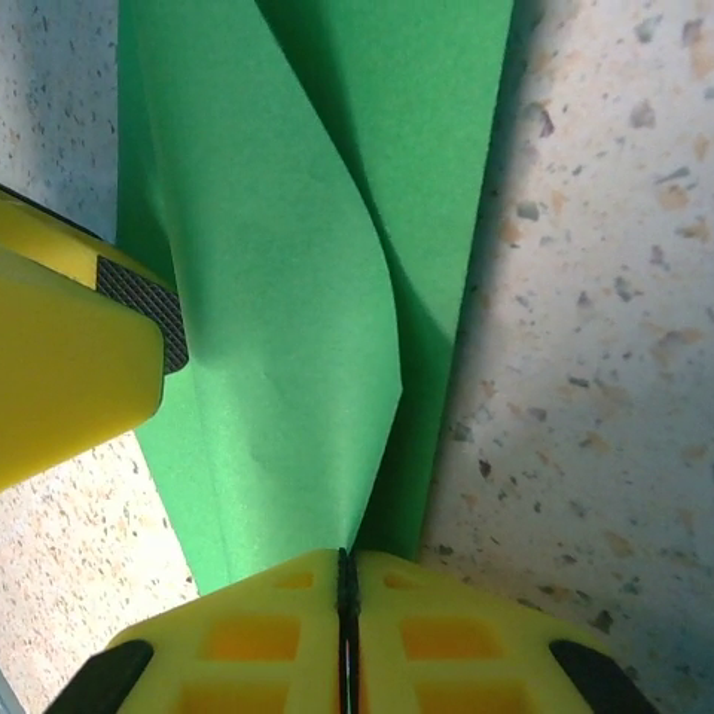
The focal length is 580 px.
Prompt: Euclidean distance, fingertips → the green paper at (234, 89)? (Unit: centimetres) Round it. Spell it out.
Response: Eight centimetres.

